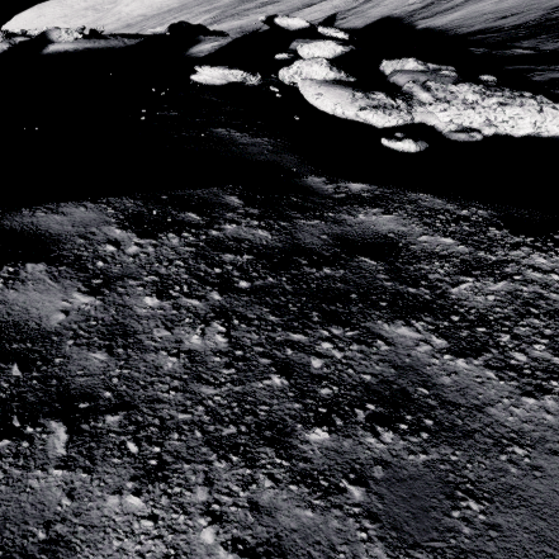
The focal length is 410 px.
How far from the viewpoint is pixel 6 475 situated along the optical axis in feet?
5.15

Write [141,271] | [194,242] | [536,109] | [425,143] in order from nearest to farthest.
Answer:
[141,271] < [194,242] < [425,143] < [536,109]

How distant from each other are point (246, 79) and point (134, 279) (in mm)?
5714

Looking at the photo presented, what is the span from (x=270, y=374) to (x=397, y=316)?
90 cm

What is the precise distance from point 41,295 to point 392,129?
5055mm

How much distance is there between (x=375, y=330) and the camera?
2.35m

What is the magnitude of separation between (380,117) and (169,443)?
16.4ft

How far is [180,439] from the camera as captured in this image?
1.74 m

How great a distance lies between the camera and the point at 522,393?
2.04 m

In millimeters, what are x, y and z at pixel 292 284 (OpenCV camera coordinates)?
(82, 39, 2638)

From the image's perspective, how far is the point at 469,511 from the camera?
156 cm

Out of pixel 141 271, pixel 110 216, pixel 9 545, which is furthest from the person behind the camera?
pixel 110 216

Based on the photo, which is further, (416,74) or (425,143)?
(416,74)

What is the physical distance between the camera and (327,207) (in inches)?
138

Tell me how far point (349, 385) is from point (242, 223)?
1.66 m

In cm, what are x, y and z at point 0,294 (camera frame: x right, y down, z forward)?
(-165, 10, 240)

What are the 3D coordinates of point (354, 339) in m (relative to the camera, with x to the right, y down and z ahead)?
(0.42, 0.34, 2.28)

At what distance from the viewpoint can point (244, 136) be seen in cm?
518

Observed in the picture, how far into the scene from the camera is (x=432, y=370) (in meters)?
2.13

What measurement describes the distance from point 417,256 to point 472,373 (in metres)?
1.06

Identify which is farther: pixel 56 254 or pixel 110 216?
pixel 110 216

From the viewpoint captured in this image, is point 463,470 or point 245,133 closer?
point 463,470

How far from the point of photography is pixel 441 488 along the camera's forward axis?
1629 mm
